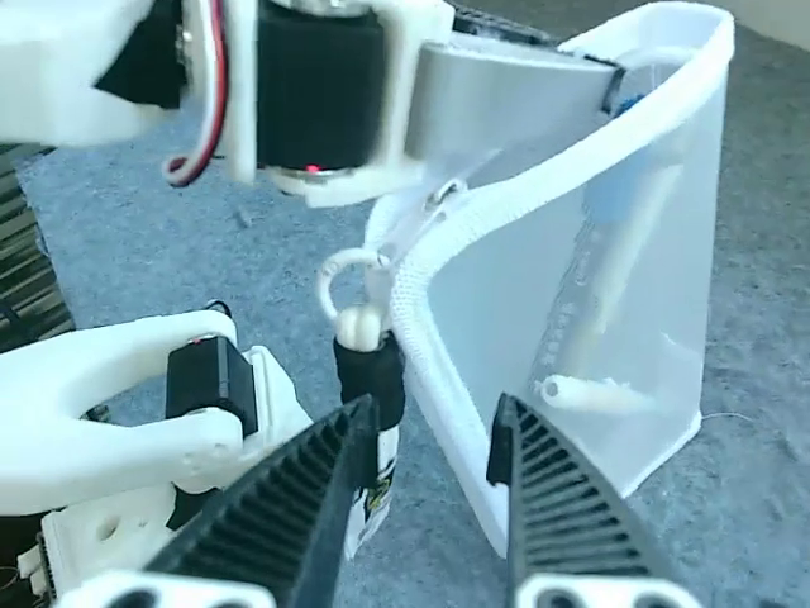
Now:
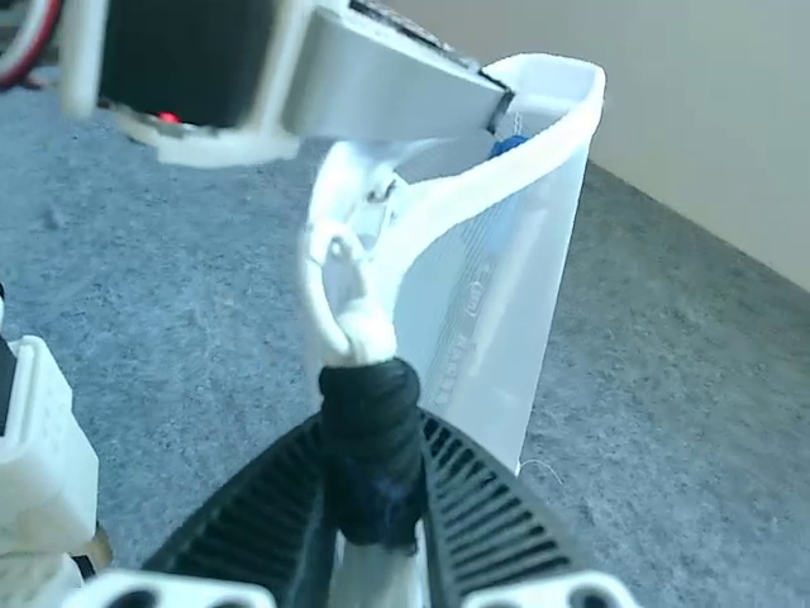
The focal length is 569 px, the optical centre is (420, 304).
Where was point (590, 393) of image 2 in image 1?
[782, 315]
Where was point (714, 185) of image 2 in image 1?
out of view
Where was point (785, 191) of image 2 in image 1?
out of view
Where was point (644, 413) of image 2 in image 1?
out of view
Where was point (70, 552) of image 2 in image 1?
hidden
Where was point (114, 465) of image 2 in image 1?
hidden
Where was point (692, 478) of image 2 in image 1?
out of view
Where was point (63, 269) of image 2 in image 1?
[259, 262]
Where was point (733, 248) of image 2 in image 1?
out of view
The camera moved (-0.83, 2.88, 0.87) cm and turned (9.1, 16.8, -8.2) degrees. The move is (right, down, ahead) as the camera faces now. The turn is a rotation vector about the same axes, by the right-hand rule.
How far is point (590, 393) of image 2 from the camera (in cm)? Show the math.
Match in image 1: (782, 315)
Lens distortion: small
Without the rotation = (782, 315) rotated by (-9.1, -16.8, 8.2) degrees = (574, 435)
Shift in y = 435 - 393 = 42 px
Pixels from centre = 435 - 304 = 131 px
Depth = (focal length * move down - pixels from centre * move ahead) / shift = (569 * 2.88 - 131 * 0.87) / 42 = (1638.72 - 113.97) / 42 = 1524.75 / 42 = 36.3 cm
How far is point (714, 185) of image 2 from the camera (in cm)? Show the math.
Match in image 1: out of view, so can't triangulate
Depth ≈ 50.7 cm
